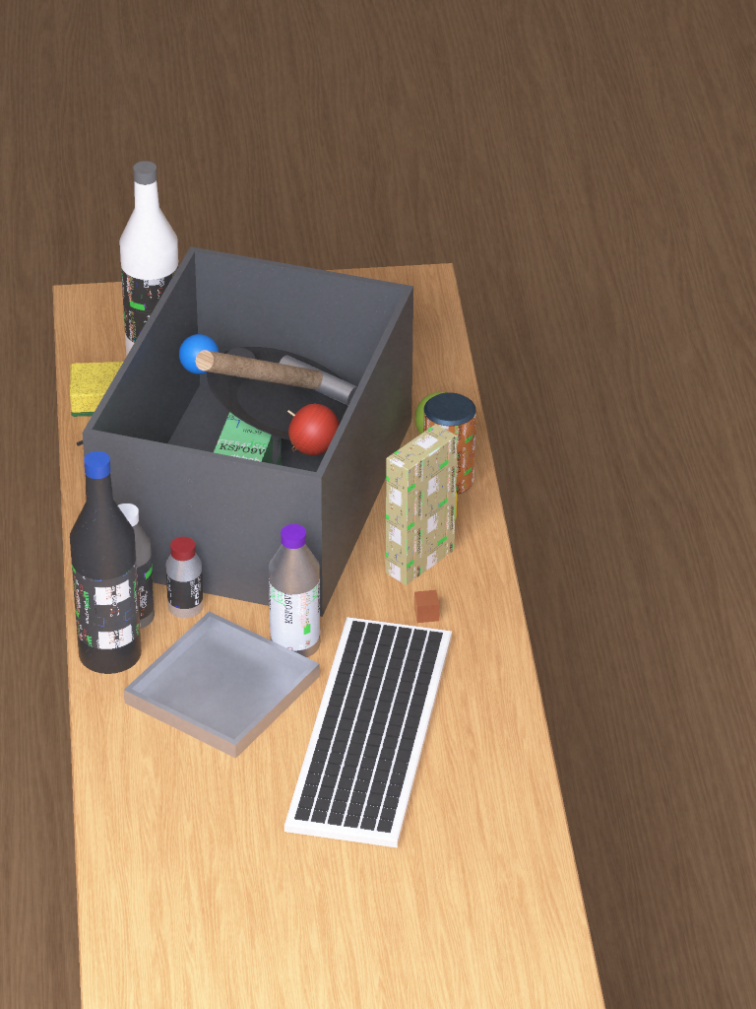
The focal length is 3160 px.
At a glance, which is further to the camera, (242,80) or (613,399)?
(242,80)

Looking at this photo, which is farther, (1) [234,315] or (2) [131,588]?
(1) [234,315]

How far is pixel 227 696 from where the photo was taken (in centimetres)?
375.7

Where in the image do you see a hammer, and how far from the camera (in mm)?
(278, 373), 3927 mm

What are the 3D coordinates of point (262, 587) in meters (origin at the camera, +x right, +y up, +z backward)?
(-0.142, -0.102, -3.868)

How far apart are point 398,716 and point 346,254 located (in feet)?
6.742

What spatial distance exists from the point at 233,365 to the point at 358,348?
31.7cm

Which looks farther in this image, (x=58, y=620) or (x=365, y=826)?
(x=58, y=620)

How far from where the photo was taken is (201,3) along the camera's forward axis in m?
6.297

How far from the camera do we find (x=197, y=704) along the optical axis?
3.746m

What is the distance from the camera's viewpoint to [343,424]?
3.806 metres

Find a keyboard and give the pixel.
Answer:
(369, 733)

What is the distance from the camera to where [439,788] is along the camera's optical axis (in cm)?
364.4

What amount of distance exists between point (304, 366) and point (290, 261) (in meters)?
1.595

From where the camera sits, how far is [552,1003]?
11.147ft

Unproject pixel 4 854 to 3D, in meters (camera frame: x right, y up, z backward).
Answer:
(-0.534, -0.500, -4.516)

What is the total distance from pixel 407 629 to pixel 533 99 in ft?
7.899

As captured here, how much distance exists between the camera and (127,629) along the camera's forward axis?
3.756 metres

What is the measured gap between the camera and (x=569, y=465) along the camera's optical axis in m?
5.192
